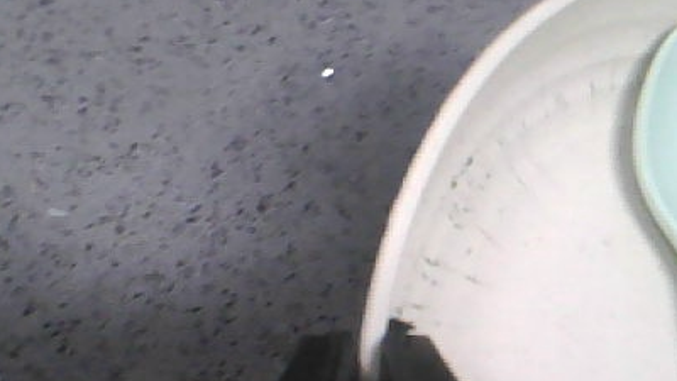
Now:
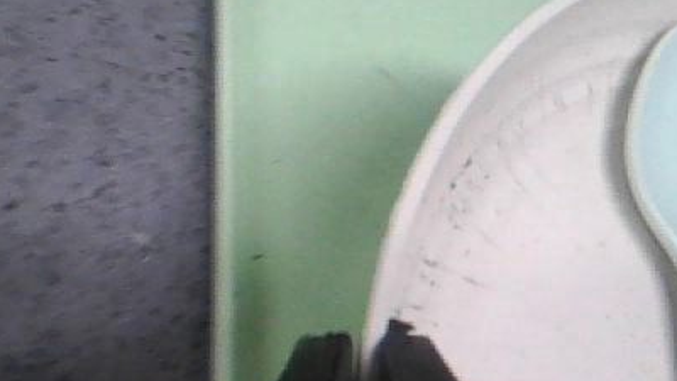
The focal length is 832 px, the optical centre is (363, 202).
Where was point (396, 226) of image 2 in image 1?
moved
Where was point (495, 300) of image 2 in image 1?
moved
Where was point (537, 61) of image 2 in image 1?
moved
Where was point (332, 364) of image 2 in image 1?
on the gripper
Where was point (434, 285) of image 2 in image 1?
moved
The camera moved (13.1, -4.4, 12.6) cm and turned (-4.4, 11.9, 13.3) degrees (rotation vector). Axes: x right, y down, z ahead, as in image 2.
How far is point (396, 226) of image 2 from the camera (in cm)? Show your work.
Match in image 1: it moved, so can't triangulate
Depth ≈ 12.2 cm
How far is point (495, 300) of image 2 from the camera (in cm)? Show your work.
Match in image 1: it moved, so can't triangulate
Depth ≈ 15.5 cm
